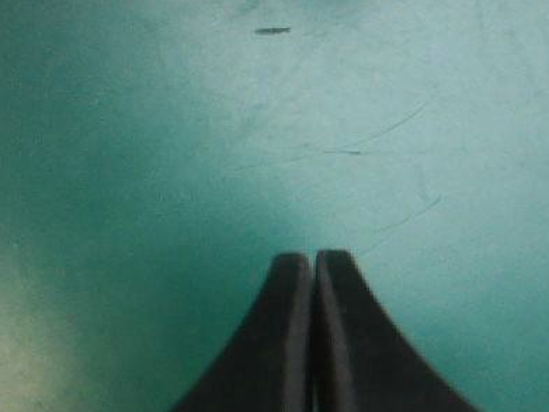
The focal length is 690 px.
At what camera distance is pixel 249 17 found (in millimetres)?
186

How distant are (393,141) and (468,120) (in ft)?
0.071

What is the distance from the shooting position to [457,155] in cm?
18.6

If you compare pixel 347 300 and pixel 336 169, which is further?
pixel 336 169

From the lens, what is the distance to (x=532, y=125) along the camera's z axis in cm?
18.7

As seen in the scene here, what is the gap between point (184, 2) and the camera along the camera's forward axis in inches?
7.32

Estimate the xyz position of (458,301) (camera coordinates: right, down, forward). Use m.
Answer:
(0.048, 0.025, 0.184)

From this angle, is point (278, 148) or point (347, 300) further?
point (278, 148)

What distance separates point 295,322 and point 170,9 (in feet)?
0.390

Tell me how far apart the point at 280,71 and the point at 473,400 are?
99mm

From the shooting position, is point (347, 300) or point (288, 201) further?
point (288, 201)

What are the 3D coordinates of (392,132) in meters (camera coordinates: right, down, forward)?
(0.032, -0.020, 0.186)

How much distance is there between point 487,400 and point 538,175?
0.060 meters

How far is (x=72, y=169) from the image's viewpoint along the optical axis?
18.3 centimetres

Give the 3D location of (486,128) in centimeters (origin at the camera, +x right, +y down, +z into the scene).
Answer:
(5.8, -2.1, 18.7)

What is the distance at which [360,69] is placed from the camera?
0.187 m

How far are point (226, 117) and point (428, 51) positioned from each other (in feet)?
0.193

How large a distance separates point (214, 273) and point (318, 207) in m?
0.032

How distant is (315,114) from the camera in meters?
0.186

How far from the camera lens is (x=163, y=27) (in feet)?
0.608

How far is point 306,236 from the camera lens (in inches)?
7.25
